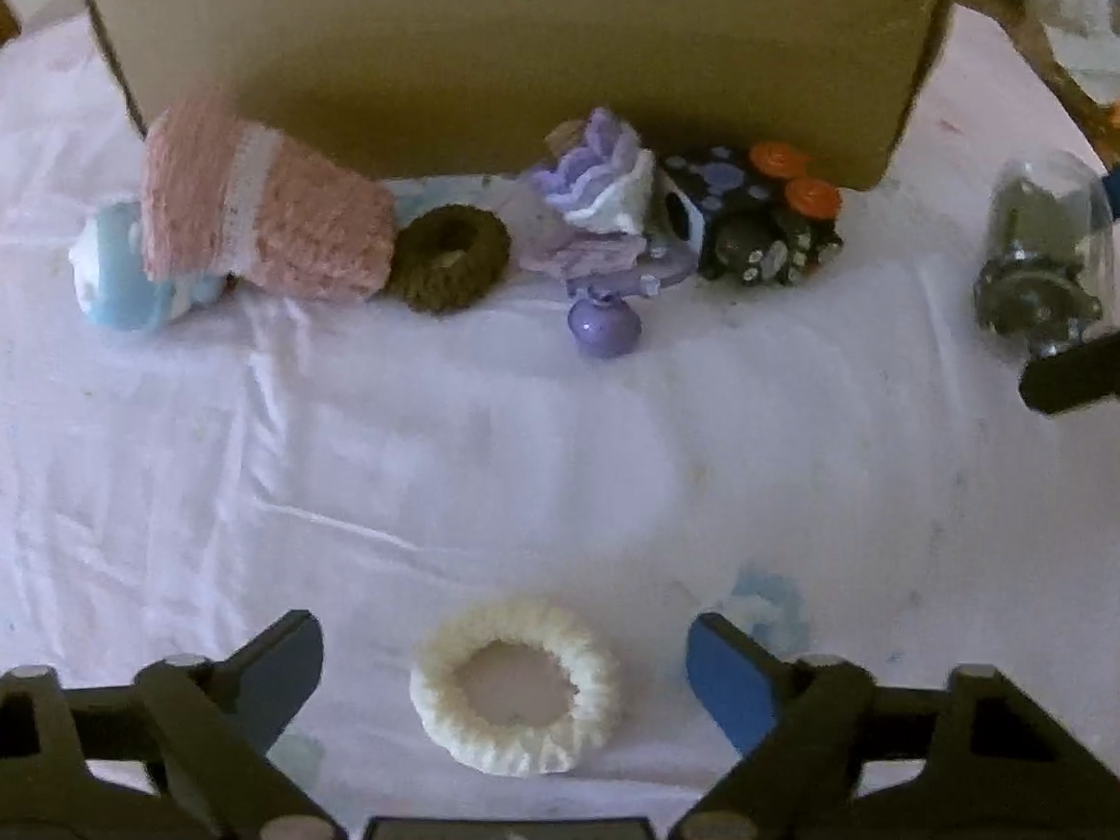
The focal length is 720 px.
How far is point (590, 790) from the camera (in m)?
0.148
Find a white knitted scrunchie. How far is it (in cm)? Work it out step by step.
Position in the image: (497, 750)
Edges: (412, 697), (618, 677)
Span in pixels = sqrt((618 - 412)**2 + (697 - 677)**2) = 207 px
Physical span ~ 4.5 cm
Depth = focal length * physical span / span in pixels = 720 * 4.5 / 207 = 15.7 cm
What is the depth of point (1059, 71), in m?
0.293
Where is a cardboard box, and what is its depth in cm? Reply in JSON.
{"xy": [390, 4], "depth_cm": 18.8}
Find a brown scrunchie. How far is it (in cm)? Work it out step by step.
Position in the image: (455, 251)
Edges: (394, 248), (505, 271)
Span in pixels = sqrt((505 - 394)**2 + (271 - 248)**2) = 113 px
Physical span ~ 3.5 cm
Depth = focal length * physical span / span in pixels = 720 * 3.5 / 113 = 22.3 cm
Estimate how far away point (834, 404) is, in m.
0.196
